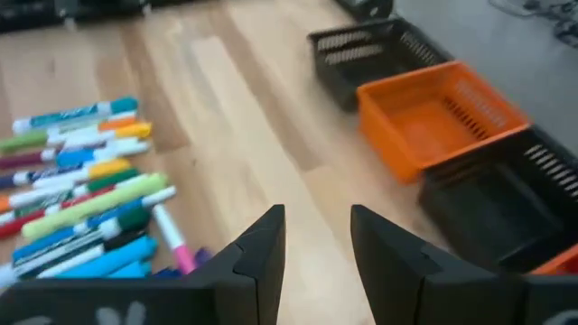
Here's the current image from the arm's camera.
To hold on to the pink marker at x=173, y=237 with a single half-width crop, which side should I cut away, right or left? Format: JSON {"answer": "right"}
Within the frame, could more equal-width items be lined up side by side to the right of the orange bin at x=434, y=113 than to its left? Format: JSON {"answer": "no"}
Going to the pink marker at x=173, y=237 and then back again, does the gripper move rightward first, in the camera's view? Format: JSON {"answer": "no"}
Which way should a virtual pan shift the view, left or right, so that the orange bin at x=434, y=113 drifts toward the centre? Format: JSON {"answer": "right"}
